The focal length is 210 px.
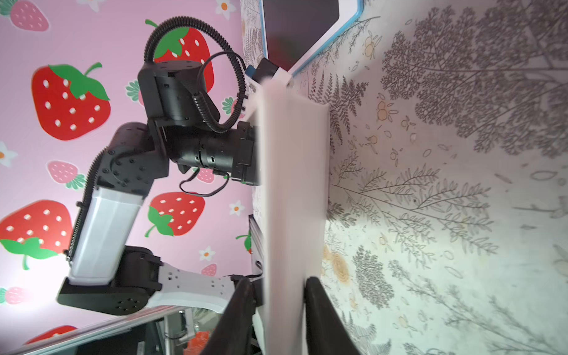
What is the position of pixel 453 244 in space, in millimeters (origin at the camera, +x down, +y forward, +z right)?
(46, 158, 125)

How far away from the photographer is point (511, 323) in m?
0.14

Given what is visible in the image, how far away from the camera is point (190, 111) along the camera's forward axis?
0.787ft

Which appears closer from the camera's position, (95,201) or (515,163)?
(515,163)

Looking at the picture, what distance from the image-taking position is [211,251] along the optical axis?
34.70 inches

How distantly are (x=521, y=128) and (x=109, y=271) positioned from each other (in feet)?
1.54

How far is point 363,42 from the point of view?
20.4cm

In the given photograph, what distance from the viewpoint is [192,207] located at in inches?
30.89

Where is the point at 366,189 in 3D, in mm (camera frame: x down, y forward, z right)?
(12, 233, 90)

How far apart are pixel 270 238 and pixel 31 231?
0.95m

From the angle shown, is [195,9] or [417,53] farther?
[195,9]

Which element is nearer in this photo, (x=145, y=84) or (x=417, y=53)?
(x=417, y=53)

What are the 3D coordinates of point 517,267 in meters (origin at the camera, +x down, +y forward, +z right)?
(0.049, 0.128, 0.137)

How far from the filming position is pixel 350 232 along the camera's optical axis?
0.885 feet

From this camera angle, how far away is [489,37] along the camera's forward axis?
0.12m

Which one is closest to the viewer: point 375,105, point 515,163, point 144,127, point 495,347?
point 515,163

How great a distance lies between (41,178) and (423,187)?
930 mm

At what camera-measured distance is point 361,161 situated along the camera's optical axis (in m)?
0.23

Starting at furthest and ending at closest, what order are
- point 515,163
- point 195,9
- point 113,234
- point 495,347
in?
point 195,9
point 113,234
point 495,347
point 515,163

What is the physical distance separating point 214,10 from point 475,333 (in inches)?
33.49

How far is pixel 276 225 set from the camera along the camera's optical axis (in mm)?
70

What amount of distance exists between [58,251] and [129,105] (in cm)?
50.0

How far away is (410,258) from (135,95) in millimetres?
779
